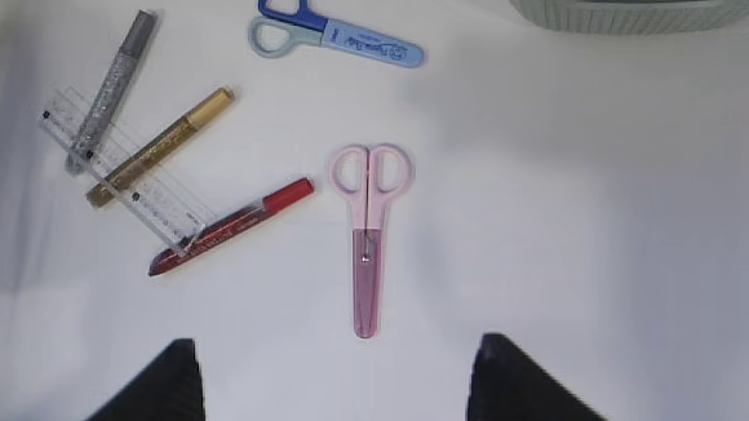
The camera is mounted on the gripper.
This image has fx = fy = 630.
Along the tool axis, the pink scissors near (368, 199) sit beyond the tool tip by 27.6 cm.
Ignoring sideways offset, the blue scissors near (305, 26) are ahead of the fingertips along the approach axis by 34.5 cm.
The end effector points straight at the blue scissors near (305, 26) after shifting 1.2 cm to the left and 1.6 cm up.
The left-right offset of the pink scissors near (368, 199) with respect to the end effector is 2.8 cm to the right.
